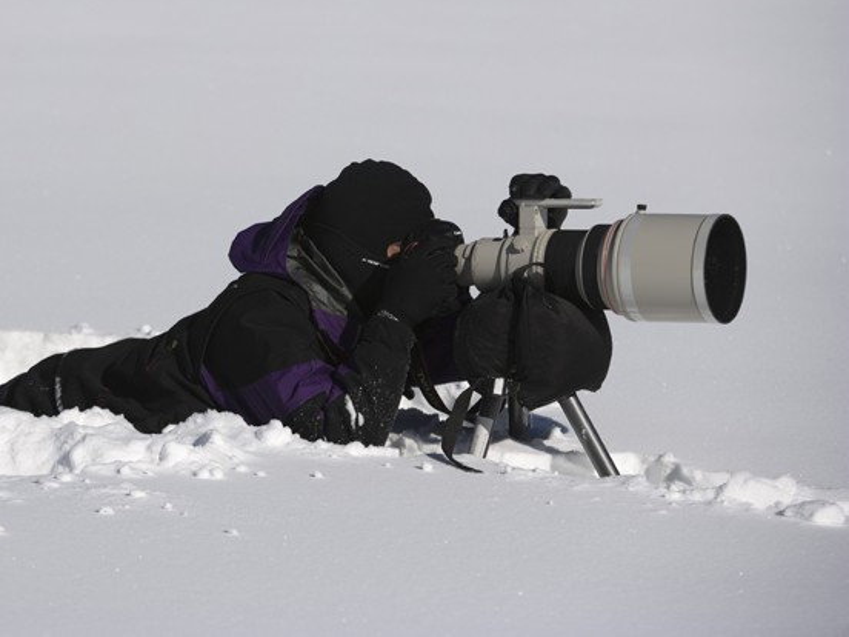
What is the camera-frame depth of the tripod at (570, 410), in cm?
705.1
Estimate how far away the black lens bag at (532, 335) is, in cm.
679.7
